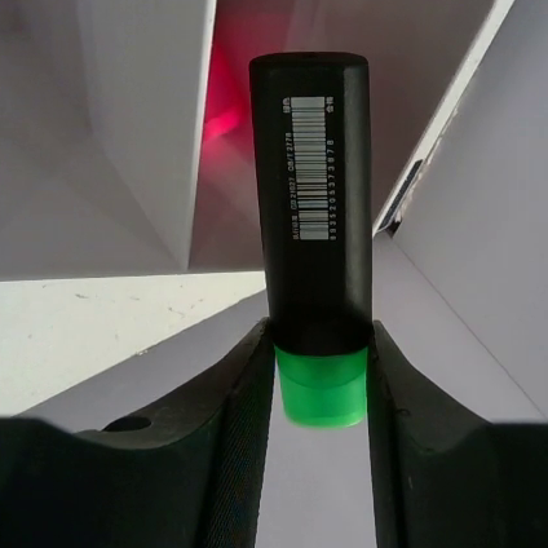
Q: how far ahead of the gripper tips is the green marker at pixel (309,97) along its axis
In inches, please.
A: 0.4
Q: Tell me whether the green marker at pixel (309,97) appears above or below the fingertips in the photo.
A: above
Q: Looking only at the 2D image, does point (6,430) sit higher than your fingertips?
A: no
